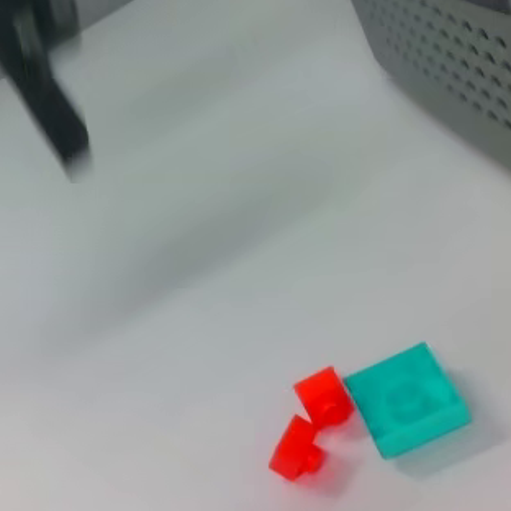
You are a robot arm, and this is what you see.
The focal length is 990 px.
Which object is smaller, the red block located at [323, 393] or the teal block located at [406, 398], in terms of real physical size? The red block.
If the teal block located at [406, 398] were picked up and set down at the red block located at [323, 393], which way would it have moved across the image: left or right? Left.
